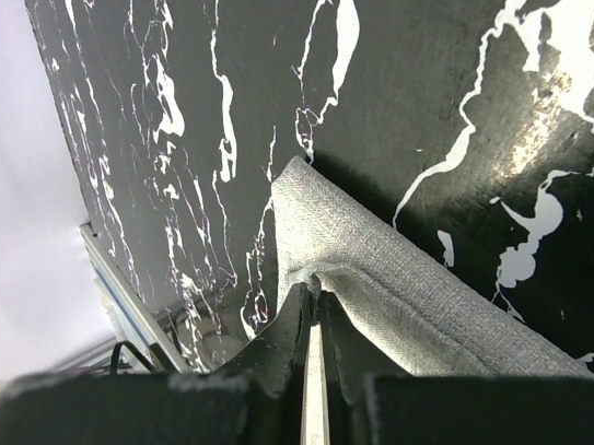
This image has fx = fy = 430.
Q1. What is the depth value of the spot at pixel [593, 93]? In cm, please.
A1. 7.7 centimetres or so.

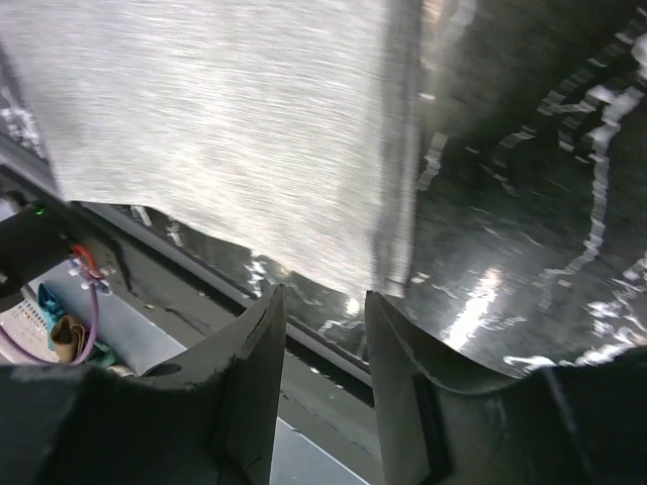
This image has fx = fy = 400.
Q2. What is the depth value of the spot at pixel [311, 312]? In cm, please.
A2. 24.7 centimetres or so.

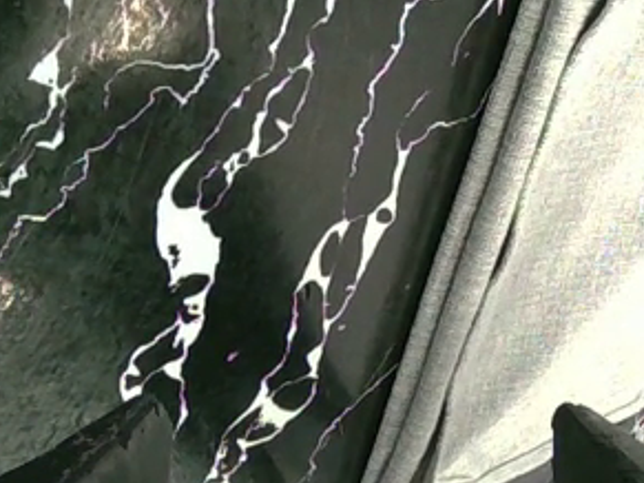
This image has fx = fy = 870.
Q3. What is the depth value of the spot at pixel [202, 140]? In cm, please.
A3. 18.9 centimetres or so.

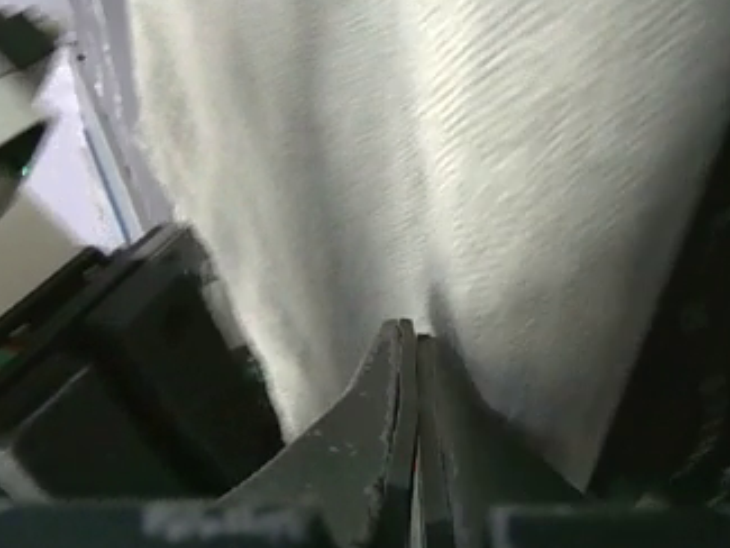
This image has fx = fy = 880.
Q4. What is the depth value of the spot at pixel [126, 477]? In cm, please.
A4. 16.5 centimetres or so.

